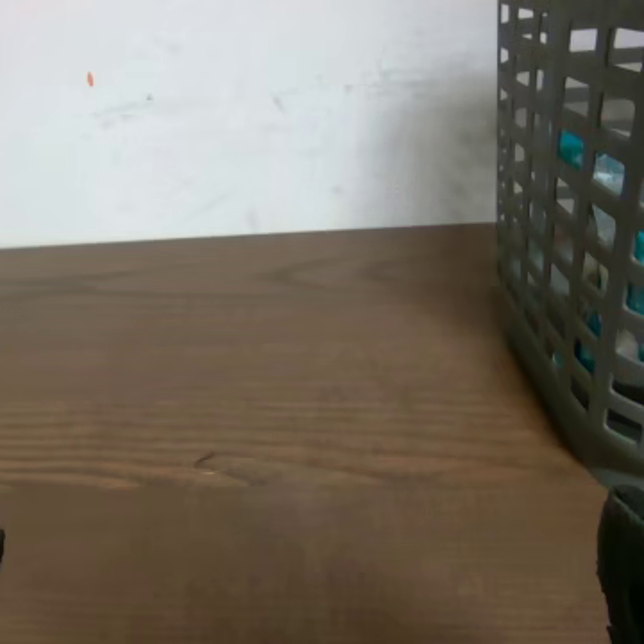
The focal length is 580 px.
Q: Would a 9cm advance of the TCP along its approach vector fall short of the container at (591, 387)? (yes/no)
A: yes
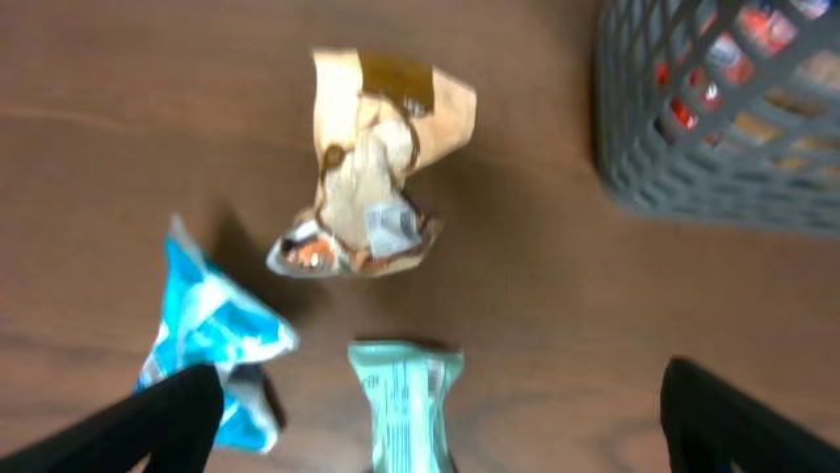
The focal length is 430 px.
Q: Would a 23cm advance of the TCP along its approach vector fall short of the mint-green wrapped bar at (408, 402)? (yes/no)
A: no
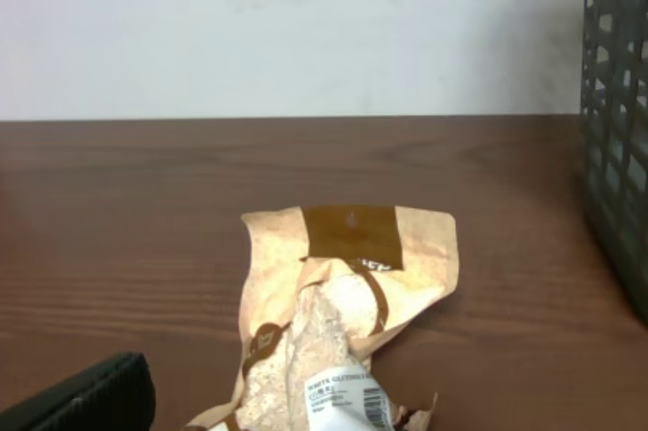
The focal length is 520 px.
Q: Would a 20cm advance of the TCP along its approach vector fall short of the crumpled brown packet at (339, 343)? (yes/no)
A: no
